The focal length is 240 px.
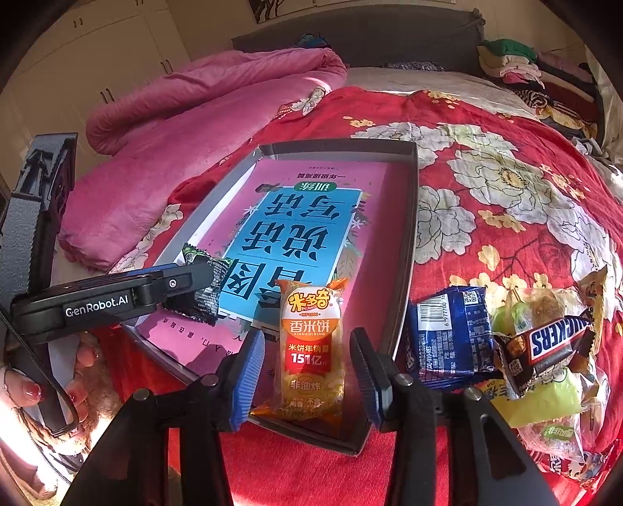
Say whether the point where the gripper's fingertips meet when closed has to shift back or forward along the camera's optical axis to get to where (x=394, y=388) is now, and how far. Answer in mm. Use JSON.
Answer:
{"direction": "back", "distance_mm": 56}

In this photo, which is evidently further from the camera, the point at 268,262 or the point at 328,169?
the point at 328,169

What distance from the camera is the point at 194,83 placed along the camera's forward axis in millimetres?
487

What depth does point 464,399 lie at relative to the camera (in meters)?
0.062

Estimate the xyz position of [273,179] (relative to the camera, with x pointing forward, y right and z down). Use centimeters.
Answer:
(29.2, -4.6, -12.1)

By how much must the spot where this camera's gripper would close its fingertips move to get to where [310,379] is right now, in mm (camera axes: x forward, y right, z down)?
(-12, 0, 20)

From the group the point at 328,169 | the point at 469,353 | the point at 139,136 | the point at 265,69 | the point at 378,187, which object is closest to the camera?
the point at 469,353

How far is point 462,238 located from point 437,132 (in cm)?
24.9

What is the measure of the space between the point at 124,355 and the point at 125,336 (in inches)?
0.92

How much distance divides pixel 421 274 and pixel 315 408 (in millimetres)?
124

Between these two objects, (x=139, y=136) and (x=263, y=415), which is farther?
(x=139, y=136)

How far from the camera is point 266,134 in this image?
394mm

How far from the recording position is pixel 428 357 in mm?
113

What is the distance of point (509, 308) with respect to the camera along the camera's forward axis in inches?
4.81

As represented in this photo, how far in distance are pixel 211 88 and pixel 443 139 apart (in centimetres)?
65.6

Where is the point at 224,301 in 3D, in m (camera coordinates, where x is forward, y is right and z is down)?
(0.195, -0.072, 0.025)

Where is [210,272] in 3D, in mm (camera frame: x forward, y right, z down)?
(183, -80, 0)

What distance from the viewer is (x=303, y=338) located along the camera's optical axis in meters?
0.133

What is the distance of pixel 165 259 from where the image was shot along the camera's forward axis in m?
0.217

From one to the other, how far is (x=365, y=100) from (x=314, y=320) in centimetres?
55.1

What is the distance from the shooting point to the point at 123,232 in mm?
294

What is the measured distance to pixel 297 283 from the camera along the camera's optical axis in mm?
158

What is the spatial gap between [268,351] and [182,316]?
9.6 cm

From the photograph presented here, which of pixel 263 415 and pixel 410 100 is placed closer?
pixel 263 415

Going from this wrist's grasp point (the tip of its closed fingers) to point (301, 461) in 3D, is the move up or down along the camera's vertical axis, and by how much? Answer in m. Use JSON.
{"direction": "down", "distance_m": 0.077}

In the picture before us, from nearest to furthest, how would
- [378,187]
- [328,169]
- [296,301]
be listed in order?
[296,301] → [378,187] → [328,169]

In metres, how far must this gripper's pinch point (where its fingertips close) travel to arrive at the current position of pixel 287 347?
0.014
